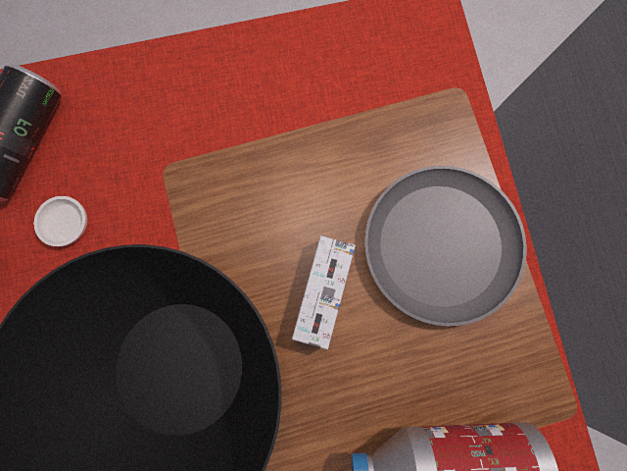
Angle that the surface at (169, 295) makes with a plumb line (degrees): 32
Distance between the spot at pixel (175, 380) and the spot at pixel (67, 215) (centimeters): 21.1
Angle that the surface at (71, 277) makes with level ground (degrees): 77
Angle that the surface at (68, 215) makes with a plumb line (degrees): 90
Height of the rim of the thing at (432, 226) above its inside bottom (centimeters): 1.5
